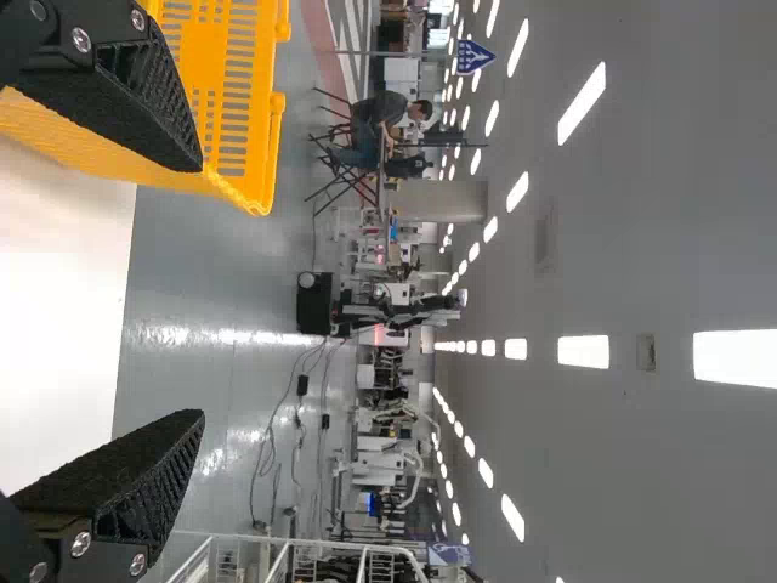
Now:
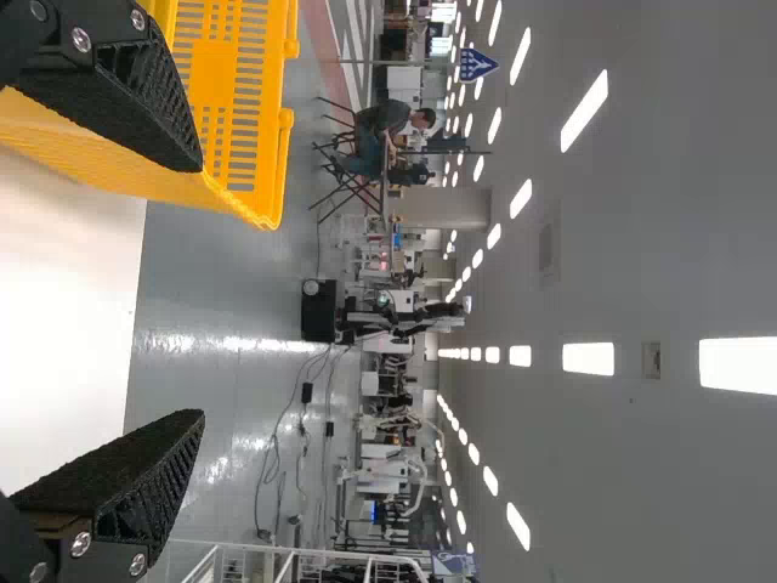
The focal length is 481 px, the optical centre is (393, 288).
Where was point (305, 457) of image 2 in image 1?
[300, 449]
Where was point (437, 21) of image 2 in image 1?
[435, 12]
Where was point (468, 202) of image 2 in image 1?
[464, 195]
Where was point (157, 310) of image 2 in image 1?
[149, 301]
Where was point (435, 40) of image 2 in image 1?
[432, 32]
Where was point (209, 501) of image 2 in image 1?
[204, 492]
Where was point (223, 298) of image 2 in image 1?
[218, 290]
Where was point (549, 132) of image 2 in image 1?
[545, 125]
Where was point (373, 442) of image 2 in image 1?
[368, 435]
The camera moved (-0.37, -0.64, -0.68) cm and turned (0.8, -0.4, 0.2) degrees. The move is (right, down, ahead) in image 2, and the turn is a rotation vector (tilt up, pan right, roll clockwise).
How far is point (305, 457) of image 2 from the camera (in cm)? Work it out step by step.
Same point in image 1: (300, 449)
Lens distortion: small
Without the rotation = (300, 449) rotated by (-0.8, 0.4, -0.2) degrees = (304, 457)
Parallax in x = 304 − 305 = -1 px, too small to triangulate
Depth ≈ 485.4 cm
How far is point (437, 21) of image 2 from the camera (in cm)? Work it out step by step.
Same point in image 1: (435, 12)
Lens distortion: small
Without the rotation = (435, 12) rotated by (-0.8, 0.4, -0.2) degrees = (437, 21)
Parallax in x = 437 − 437 = 0 px, too small to triangulate
Depth ≈ 834.2 cm
